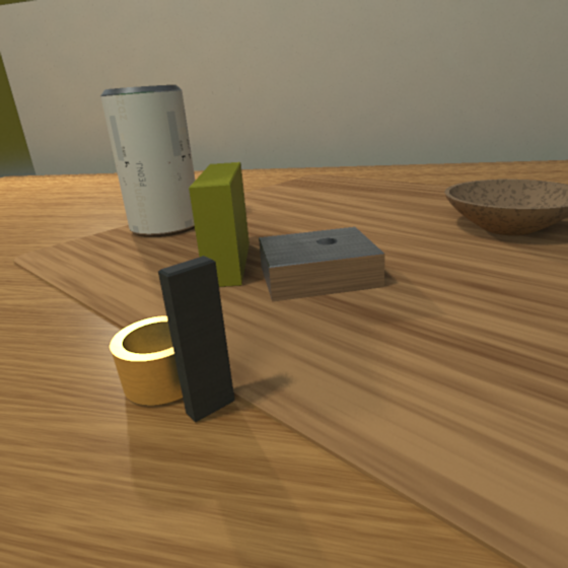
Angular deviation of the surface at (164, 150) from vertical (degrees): 0
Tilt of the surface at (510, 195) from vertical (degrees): 46
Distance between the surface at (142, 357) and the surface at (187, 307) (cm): 3.5
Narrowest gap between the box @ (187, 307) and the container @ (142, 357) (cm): 0.8
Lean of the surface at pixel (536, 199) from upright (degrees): 47
